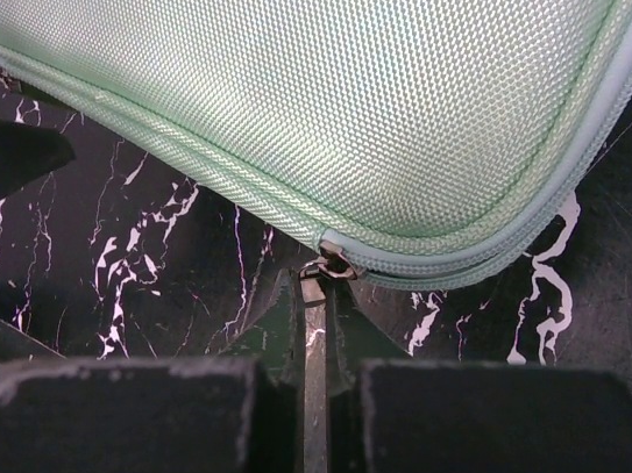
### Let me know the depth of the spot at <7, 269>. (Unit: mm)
312 mm

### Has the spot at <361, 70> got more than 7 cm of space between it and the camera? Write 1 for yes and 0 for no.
1

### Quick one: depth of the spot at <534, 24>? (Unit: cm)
9.9 cm

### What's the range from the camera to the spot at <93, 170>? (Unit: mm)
284 mm

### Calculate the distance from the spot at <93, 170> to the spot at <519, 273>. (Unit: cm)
25.0 cm

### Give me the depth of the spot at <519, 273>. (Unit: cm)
18.9 cm

